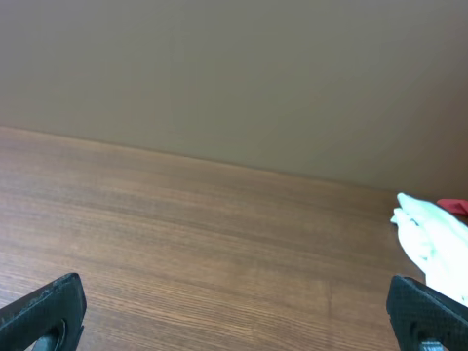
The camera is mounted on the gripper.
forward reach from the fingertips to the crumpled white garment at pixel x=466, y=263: 24 cm.
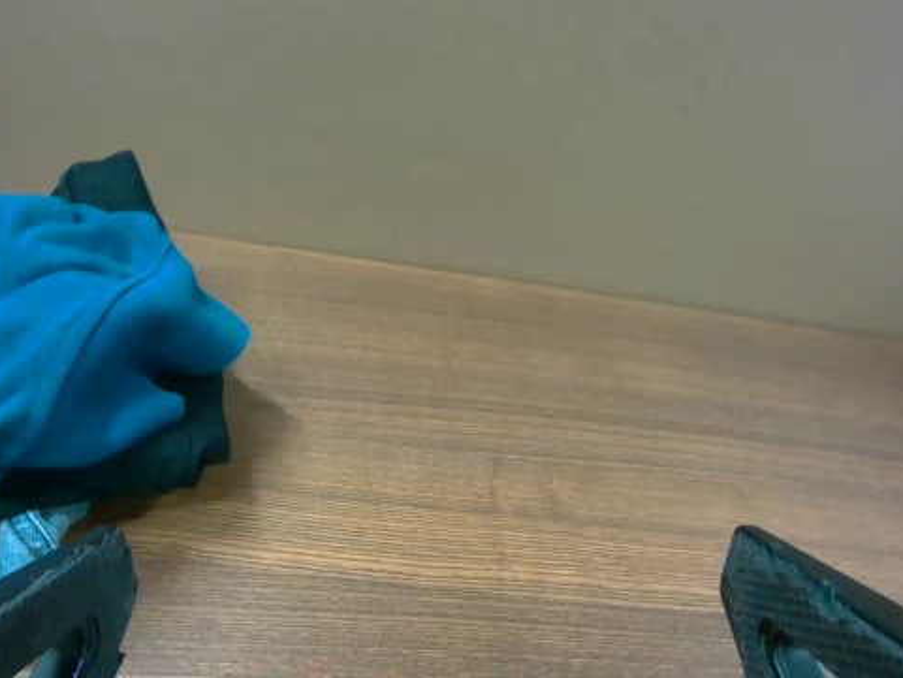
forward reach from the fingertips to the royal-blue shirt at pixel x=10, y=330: 15 cm.
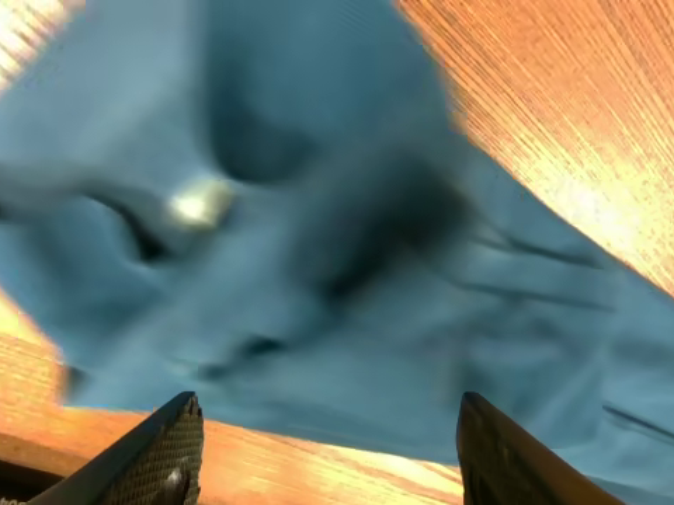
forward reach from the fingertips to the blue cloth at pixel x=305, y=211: 10 cm.
